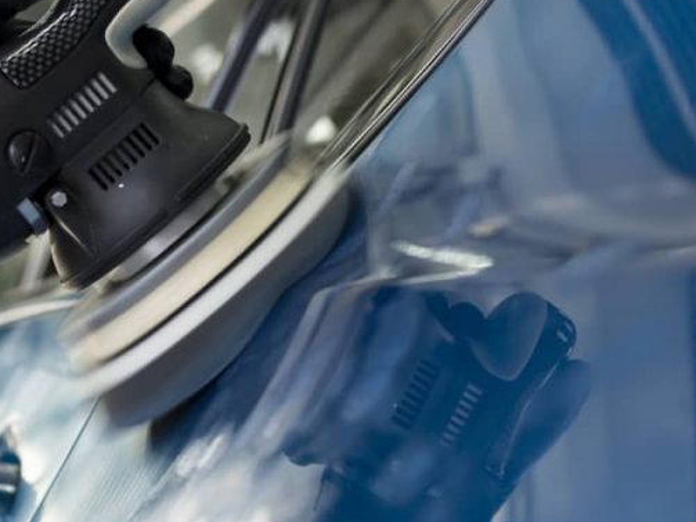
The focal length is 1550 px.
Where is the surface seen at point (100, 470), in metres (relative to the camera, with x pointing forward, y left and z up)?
(0.87, 0.14, -0.12)

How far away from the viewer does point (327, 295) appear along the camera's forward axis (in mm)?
693

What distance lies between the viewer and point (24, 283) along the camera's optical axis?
215cm

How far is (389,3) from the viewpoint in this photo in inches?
41.1

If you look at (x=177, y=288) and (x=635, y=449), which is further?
(x=177, y=288)

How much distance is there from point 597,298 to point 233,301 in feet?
0.72

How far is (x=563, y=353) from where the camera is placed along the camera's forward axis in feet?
1.84

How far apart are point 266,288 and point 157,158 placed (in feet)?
0.43

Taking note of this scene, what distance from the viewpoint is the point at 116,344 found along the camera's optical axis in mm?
782

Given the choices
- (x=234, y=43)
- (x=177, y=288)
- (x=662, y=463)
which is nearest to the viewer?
(x=662, y=463)

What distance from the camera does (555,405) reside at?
55cm

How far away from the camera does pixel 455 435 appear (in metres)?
0.57

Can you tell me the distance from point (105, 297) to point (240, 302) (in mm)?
104

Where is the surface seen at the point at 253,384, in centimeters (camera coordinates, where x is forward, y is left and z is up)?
(71, 4, -6)

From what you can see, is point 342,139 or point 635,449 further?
point 342,139

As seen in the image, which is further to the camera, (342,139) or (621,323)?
(342,139)

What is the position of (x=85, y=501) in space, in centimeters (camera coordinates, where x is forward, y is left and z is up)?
(86, 15, -14)

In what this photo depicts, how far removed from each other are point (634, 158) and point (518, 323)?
0.08 m

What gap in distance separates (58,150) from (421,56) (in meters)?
0.21

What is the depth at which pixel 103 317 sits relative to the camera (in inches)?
31.2

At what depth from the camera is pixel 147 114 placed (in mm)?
838

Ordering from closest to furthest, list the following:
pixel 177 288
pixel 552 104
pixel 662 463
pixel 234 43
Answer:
pixel 662 463, pixel 552 104, pixel 177 288, pixel 234 43

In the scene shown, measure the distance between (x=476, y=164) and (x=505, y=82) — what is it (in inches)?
1.4
